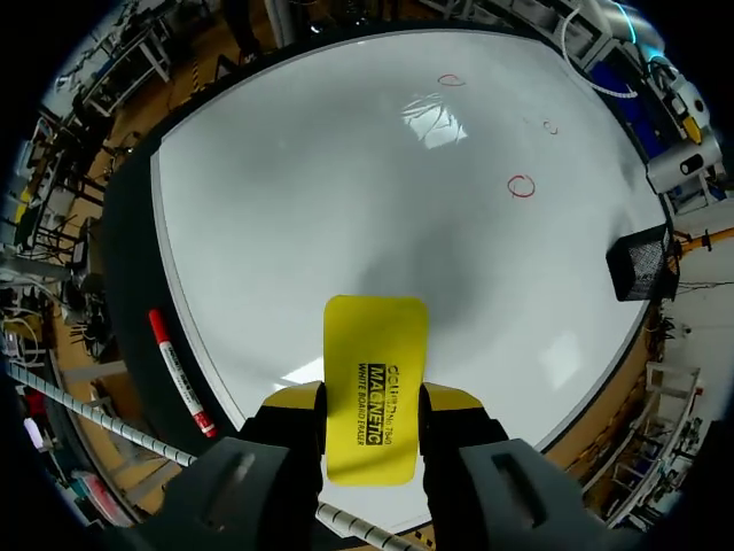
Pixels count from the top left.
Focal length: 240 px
Question: Can you see whether the yellow eraser near (375, 372) or the spot at (228, 349) is farther from the camera?
a. the yellow eraser near (375, 372)
b. the spot at (228, 349)
Answer: b. the spot at (228, 349)

Question: How far is the spot at (193, 185) from where the picture was taken?
a. 0.354 m
b. 0.654 m
c. 0.104 m
d. 0.192 m
Answer: d. 0.192 m

Question: how far away is the spot at (345, 172) from the yellow eraser near (375, 372)
a. 0.237 m
b. 0.167 m
c. 0.118 m
Answer: b. 0.167 m

